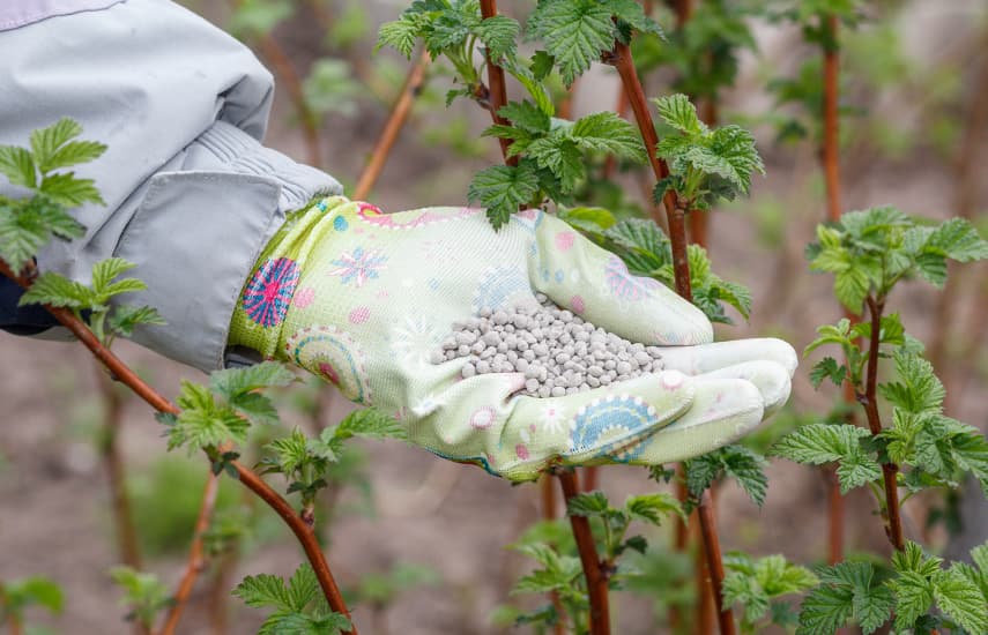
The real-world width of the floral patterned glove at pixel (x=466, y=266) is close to ten centimetres.
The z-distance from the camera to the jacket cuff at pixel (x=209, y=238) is fifty-nine centimetres.
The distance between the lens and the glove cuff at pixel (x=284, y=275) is sixty centimetres.
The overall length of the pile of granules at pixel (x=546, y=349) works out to eight centimetres.
